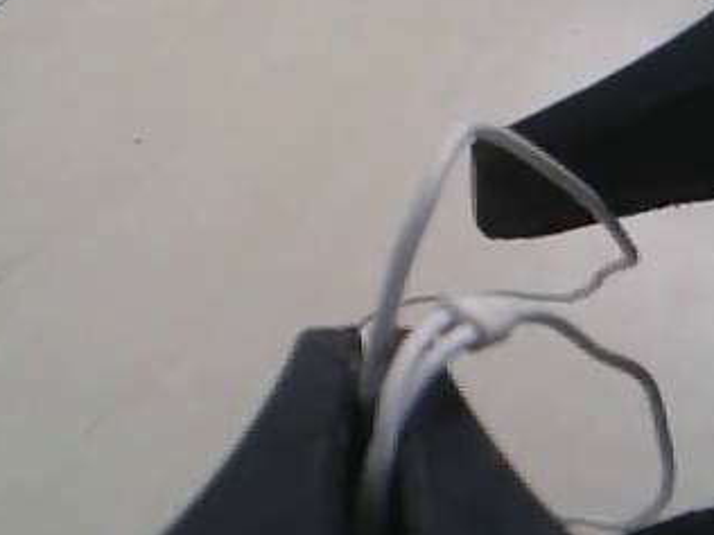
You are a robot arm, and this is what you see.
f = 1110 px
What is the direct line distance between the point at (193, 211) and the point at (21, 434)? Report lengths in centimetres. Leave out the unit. 13.8
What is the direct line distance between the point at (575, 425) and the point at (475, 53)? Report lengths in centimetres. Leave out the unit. 25.2
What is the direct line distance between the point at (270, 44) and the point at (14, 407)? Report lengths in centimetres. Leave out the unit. 26.6
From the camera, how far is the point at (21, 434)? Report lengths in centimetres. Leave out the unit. 47.6
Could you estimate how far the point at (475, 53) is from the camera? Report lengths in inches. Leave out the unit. 25.3
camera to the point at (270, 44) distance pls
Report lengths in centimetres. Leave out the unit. 64.7
